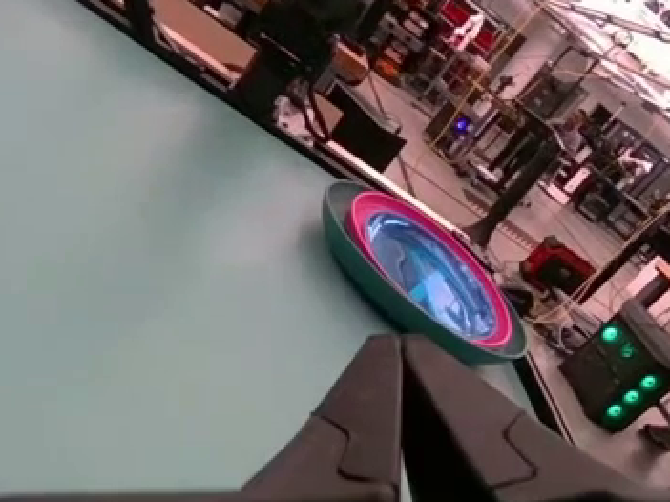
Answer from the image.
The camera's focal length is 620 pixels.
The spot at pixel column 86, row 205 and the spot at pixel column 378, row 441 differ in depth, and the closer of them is the spot at pixel column 378, row 441.
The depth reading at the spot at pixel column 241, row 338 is 385 mm.
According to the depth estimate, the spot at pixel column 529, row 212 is 5237 mm from the camera.
